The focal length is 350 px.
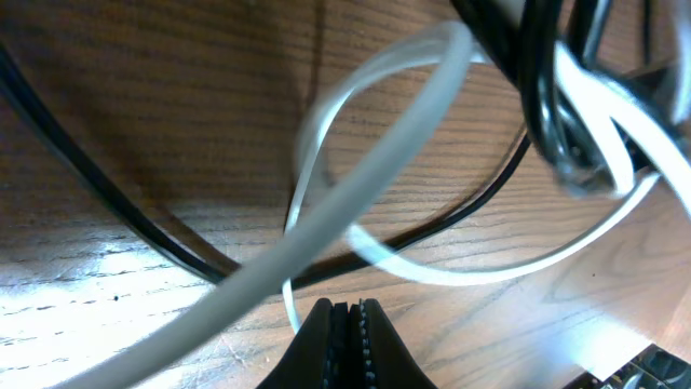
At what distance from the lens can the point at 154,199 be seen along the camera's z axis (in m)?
0.091

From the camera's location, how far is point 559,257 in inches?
10.04

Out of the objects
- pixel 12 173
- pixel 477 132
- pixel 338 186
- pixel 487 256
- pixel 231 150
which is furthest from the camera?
pixel 487 256

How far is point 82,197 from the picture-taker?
0.082 m

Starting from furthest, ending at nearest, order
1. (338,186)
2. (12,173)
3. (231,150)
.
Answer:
(338,186) → (231,150) → (12,173)

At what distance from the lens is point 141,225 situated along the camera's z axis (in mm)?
92

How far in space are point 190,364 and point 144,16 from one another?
0.104 m

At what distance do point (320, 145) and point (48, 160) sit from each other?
6.8 centimetres

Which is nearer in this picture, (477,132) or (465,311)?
(477,132)

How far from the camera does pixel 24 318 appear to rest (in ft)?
0.280

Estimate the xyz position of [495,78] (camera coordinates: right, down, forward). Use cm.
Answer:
(6.1, -4.9, 14.5)

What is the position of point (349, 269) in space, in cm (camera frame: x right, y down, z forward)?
(0.0, 2.9, 13.9)

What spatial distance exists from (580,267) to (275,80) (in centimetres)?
29.9

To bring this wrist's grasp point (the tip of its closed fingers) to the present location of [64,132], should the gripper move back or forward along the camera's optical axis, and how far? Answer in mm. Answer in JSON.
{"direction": "back", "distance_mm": 19}

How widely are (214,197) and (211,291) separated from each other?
0.030 m

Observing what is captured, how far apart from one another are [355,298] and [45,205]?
10.9 cm

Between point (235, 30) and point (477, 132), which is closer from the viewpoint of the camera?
point (235, 30)

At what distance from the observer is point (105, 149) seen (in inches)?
3.21

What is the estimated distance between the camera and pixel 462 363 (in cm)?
23.1

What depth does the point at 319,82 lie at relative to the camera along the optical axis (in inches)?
4.10

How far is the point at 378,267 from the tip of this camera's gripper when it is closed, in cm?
5.6

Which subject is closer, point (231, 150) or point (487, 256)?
point (231, 150)

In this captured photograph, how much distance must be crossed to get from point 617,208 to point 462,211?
19.9 cm

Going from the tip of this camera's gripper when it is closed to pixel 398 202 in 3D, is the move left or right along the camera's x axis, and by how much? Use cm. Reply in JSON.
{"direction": "right", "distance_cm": 2.1}

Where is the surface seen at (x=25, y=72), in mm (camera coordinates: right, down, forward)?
(-65, -24, 70)

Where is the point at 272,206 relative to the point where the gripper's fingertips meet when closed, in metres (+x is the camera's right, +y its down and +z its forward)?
(-0.023, -0.030, 0.016)

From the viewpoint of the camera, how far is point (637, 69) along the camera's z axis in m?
0.209
